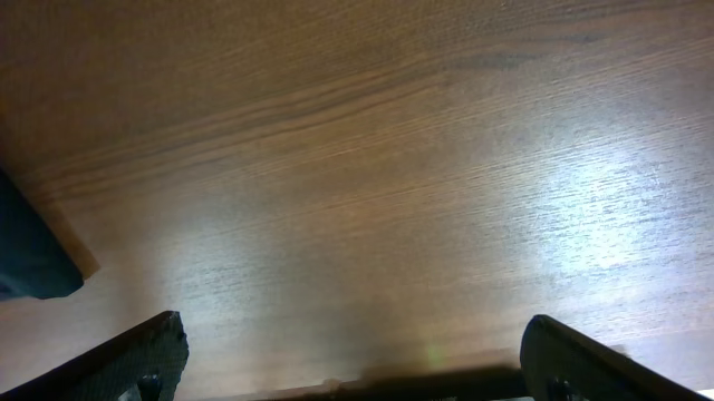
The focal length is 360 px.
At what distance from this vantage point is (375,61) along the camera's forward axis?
257mm

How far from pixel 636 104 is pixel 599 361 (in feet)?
0.848

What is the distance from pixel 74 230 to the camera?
1.171 feet

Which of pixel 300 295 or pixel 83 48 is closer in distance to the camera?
pixel 83 48

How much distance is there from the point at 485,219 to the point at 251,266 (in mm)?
223

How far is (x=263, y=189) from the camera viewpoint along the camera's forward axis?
0.313 meters

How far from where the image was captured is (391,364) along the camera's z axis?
0.399 metres

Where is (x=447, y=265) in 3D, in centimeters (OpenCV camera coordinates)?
(8.6, 6.1, 33.1)

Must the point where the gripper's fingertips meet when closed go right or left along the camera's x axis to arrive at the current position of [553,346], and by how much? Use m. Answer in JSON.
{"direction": "right", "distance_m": 0.046}

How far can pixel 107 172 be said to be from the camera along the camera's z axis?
12.67 inches

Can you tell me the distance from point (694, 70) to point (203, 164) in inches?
14.39

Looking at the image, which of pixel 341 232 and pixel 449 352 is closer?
pixel 341 232

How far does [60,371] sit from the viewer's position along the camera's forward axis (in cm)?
6.2

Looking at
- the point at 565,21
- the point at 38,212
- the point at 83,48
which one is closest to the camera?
the point at 565,21

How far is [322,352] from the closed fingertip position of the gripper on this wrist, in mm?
336

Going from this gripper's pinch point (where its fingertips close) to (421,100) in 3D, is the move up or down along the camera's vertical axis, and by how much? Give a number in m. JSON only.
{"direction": "up", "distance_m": 0.107}

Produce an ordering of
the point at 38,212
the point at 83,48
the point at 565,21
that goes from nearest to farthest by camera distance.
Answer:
the point at 565,21 → the point at 83,48 → the point at 38,212

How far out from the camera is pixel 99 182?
32.8cm

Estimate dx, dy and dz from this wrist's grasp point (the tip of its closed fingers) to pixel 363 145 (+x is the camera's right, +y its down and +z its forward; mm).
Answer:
(8, -78, 192)

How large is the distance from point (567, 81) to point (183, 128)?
11.52 inches

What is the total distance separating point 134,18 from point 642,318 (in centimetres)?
50.0

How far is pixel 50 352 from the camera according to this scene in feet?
1.491

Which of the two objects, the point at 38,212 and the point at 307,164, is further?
the point at 38,212

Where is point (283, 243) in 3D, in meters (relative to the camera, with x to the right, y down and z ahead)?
(-0.065, 0.041, 0.337)

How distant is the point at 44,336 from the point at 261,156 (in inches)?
15.52

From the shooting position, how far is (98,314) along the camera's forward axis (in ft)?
1.352

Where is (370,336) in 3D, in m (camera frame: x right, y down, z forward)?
(0.018, 0.146, 0.382)
